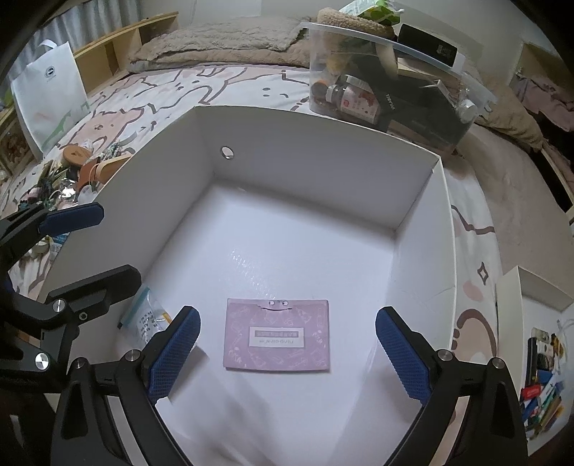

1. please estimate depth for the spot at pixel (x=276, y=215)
Somewhere near 0.258 metres.
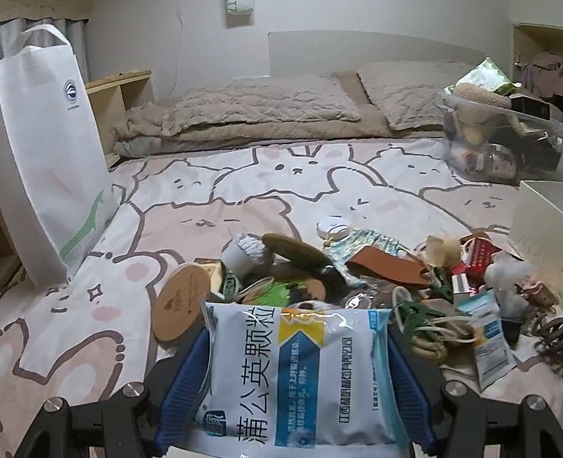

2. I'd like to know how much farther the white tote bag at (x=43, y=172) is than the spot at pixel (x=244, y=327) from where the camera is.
The gap is 0.224 metres.
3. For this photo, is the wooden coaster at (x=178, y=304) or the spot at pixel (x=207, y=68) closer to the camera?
Closer: the wooden coaster at (x=178, y=304)
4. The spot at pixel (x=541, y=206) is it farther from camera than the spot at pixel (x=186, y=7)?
nope
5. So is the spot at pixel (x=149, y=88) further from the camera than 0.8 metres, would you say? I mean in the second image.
yep
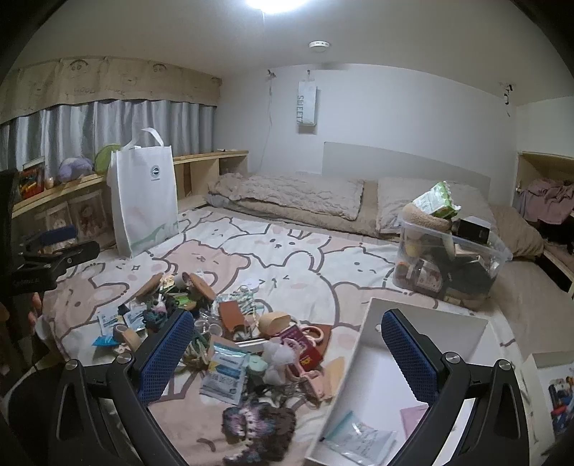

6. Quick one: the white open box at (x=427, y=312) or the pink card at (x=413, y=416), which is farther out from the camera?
Looks like the white open box.
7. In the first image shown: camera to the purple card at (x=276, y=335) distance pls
The camera is 0.183 metres from the purple card at (x=276, y=335).
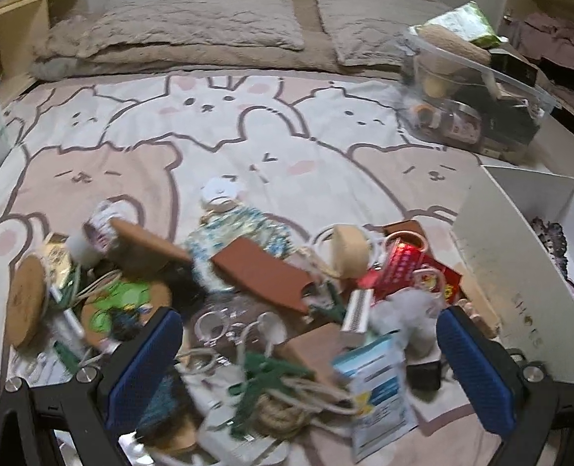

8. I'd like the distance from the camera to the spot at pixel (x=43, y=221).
Looks like 0.323 metres.
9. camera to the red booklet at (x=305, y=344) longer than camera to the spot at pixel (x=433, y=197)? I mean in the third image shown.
nope
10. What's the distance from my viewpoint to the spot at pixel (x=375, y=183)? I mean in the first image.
Estimated at 0.208 metres.
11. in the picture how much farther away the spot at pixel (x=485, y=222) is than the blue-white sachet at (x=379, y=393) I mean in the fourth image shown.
The spot at pixel (x=485, y=222) is farther by 0.103 metres.
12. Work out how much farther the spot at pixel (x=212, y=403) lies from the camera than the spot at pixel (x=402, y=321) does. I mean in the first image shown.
By about 0.062 metres.
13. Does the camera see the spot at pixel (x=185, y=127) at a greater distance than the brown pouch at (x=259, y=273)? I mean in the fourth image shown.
yep
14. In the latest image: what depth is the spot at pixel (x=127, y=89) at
0.588 metres from the camera.
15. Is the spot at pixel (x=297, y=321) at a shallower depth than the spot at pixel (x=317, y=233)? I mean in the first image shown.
yep
